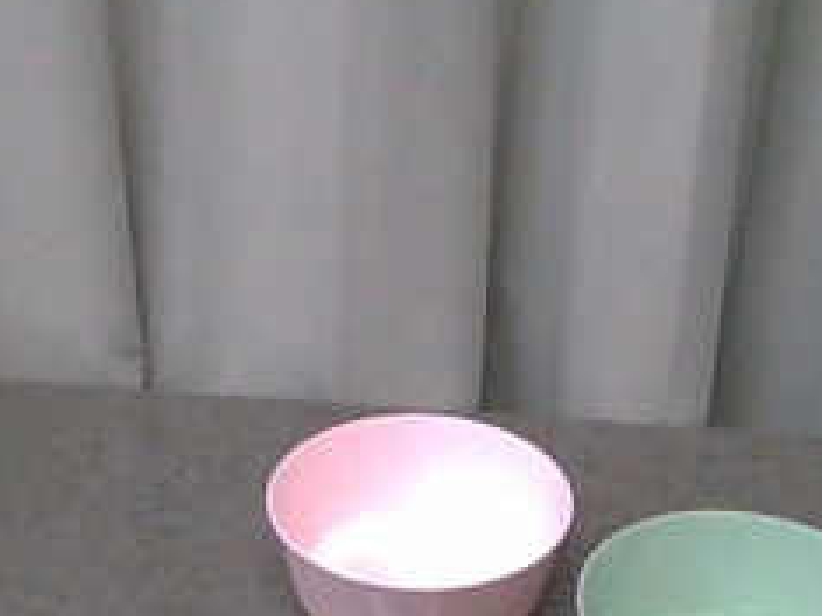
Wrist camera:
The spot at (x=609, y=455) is 0.0cm above the tabletop.
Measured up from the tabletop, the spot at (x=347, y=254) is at 8.6cm.
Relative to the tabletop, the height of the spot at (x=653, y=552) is 3.9cm.
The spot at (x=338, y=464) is 3.6cm above the tabletop.
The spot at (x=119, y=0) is 19.7cm above the tabletop.
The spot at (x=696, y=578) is 2.6cm above the tabletop.
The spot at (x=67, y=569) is 0.0cm above the tabletop.
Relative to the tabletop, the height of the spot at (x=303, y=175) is 12.4cm.
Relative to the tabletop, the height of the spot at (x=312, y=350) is 2.9cm.
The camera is 35.0cm above the tabletop.
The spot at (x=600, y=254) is 8.6cm above the tabletop.
